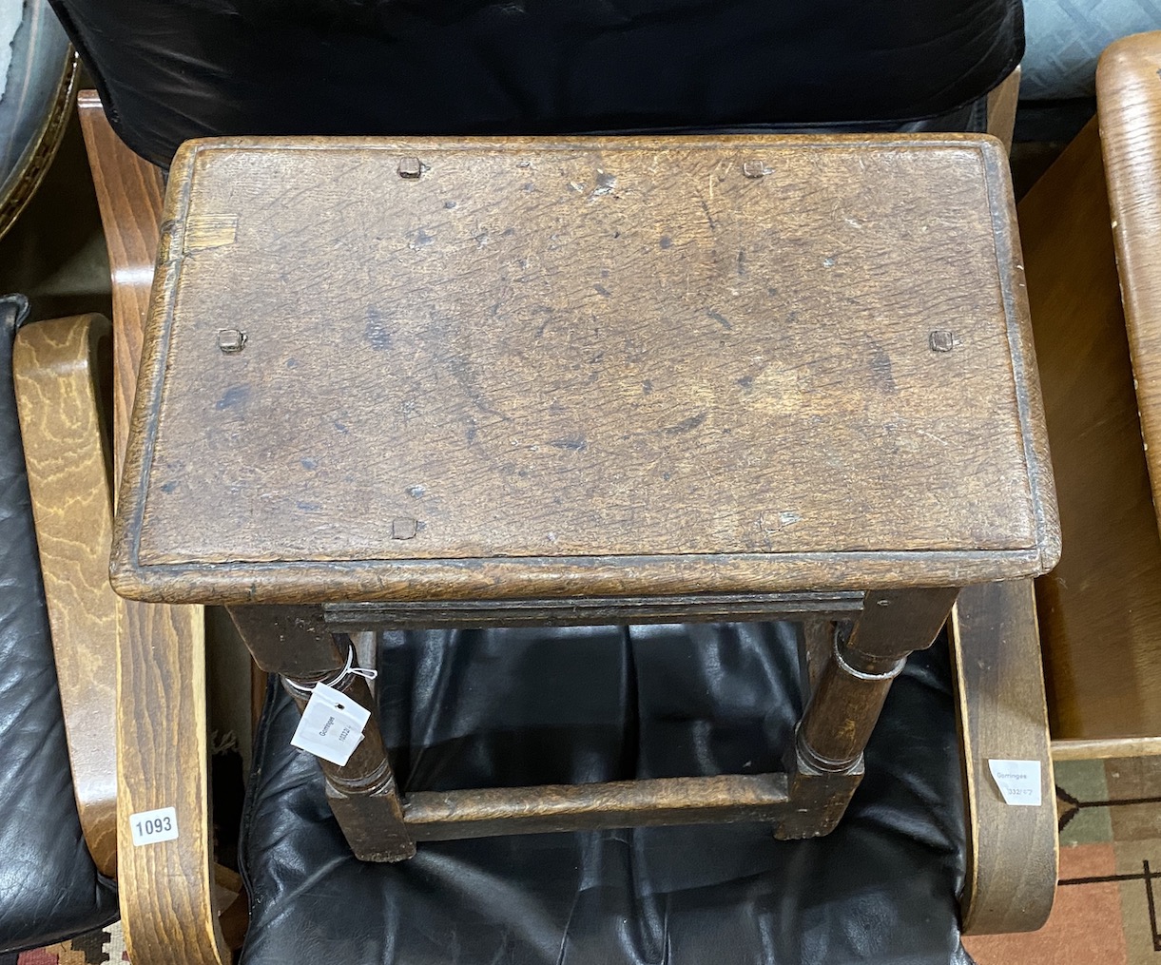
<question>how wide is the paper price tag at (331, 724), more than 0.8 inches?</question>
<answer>Yes</answer>
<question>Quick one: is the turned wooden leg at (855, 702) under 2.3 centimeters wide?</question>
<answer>No</answer>
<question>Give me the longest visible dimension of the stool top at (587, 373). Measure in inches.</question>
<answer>Roughly 19.9 inches.</answer>
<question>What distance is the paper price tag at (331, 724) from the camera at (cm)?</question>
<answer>The depth is 90.0 centimeters.</answer>
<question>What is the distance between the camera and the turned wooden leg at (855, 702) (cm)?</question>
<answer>Close to 93.3 centimeters.</answer>
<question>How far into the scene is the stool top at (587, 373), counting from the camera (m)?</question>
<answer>0.829 meters, roughly.</answer>
